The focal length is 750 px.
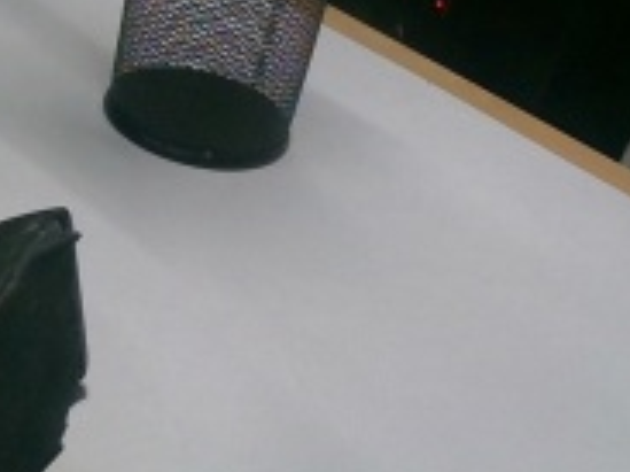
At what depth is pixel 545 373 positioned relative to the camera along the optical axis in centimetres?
26.4

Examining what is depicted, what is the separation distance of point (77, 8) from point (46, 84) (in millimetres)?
97

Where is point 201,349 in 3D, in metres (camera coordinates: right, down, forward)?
(-0.033, 0.034, 0.228)

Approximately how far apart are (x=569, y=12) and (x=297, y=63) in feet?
4.93

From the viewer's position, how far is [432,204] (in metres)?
0.34

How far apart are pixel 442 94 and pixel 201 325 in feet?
0.91

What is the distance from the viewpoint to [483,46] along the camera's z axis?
1805mm

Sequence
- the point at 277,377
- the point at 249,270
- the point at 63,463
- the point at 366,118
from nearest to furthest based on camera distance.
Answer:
the point at 63,463
the point at 277,377
the point at 249,270
the point at 366,118

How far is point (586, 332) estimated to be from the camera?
293 millimetres

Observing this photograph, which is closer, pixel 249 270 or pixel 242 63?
pixel 249 270

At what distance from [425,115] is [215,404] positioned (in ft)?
0.86

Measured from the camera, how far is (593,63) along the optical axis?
1630mm

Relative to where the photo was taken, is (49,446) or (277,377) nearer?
(49,446)

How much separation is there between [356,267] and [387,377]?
0.183 ft

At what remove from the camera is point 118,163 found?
296 mm

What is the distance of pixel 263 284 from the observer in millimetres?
261

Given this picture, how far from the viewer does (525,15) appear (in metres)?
1.71

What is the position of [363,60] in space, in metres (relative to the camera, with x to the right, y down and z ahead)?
(0.031, -0.113, 0.473)

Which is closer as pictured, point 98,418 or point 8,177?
point 98,418

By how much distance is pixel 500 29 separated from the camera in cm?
175.8

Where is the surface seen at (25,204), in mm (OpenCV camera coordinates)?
(-98, -11, 258)

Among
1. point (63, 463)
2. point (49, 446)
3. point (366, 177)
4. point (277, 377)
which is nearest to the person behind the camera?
point (49, 446)

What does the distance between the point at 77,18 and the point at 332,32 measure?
173mm
